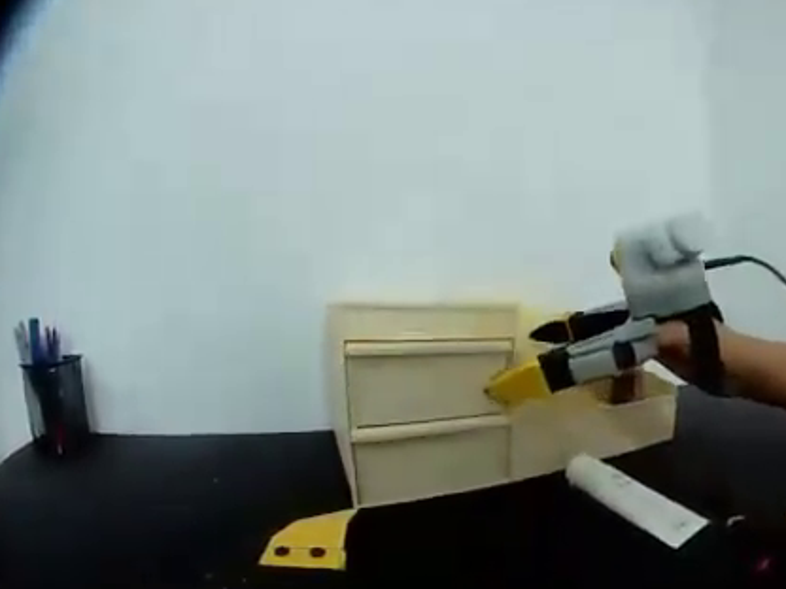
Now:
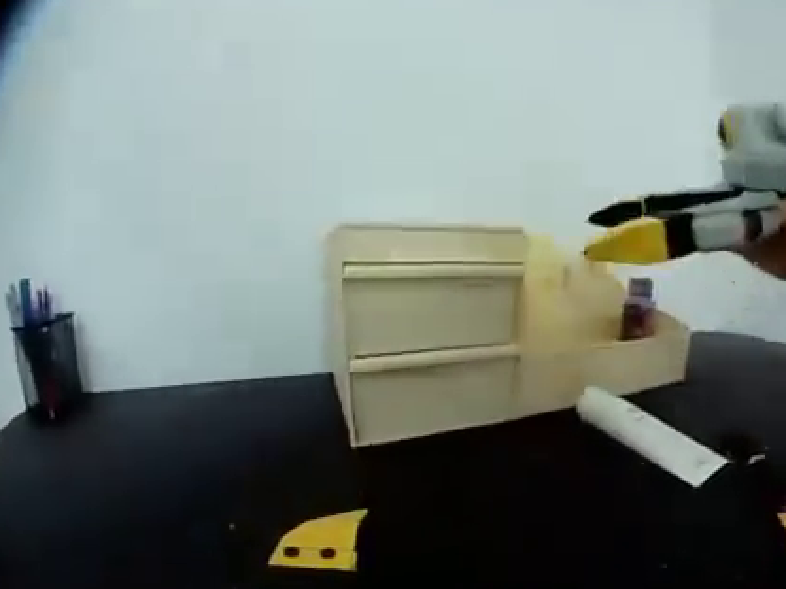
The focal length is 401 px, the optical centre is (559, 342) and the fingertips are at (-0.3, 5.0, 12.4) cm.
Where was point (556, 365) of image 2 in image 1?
[545, 433]
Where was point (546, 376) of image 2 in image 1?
[535, 444]
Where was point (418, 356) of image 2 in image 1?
[415, 427]
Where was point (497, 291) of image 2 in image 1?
[488, 365]
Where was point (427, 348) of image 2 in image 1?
[424, 419]
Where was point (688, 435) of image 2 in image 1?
[671, 498]
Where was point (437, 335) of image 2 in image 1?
[433, 407]
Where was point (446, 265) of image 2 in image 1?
[440, 342]
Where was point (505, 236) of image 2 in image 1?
[496, 315]
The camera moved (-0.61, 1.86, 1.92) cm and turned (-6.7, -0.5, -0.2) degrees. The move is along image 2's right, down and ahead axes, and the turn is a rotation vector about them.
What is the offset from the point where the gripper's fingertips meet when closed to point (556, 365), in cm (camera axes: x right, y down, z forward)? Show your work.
In image 1: (545, 433)
Lens distortion: small
Corrected for the turn = (545, 433) rotated by (6.7, 0.5, 0.2) degrees = (549, 385)
Parallax in y = 385 - 365 = 20 px
Pixels from centre = 385 - 342 = 43 px
Depth = (focal length * move down - pixels from centre * move ahead) / parallax = (401 * 1.86 - 43 * 1.92) / 20 = (745.86 - 82.56) / 20 = 663.3 / 20 = 33.2 cm
Right of the camera = (x - centre x) * depth / focal length = (556 - 559) * 33.2 / 401 = -0.2 cm
Down from the camera = (y - centre y) * depth / focal length = (365 - 342) * 33.2 / 401 = 1.9 cm
From the fingertips = (right, down, depth) - fingertips = (-0.2, 1.9, 33.2) - (-0.3, 5.0, 12.4) = (0.1, -3.1, 20.8) cm
Between the fingers? no
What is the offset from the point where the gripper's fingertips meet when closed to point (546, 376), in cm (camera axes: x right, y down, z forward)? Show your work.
In image 1: (535, 444)
Lens distortion: too large to triangulate
Depth ~ 32.1 cm
Right of the camera = (x - centre x) * depth / focal length = (546 - 559) * 32.1 / 401 = -1.0 cm
Down from the camera = (y - centre y) * depth / focal length = (376 - 342) * 32.1 / 401 = 2.7 cm
From the fingertips = (right, down, depth) - fingertips = (-1.0, 2.7, 32.1) - (-0.3, 5.0, 12.4) = (-0.7, -2.3, 19.7) cm
Between the fingers? no
